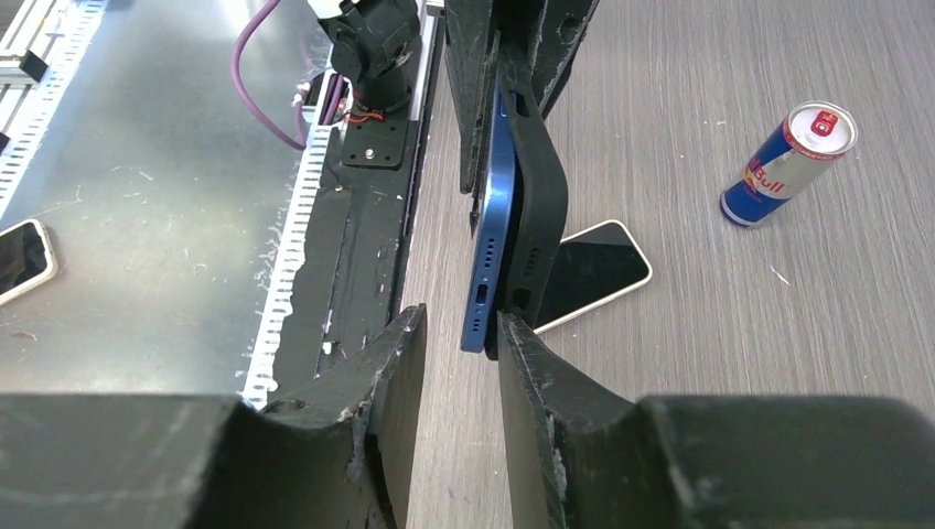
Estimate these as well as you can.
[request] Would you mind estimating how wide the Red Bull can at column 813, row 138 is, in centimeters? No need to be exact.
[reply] Around 5 cm.
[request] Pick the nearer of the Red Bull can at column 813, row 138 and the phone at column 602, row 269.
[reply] The Red Bull can.
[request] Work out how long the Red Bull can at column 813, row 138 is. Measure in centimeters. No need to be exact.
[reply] Around 13 cm.
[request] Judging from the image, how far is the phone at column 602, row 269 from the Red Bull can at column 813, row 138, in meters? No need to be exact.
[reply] Around 0.20 m.
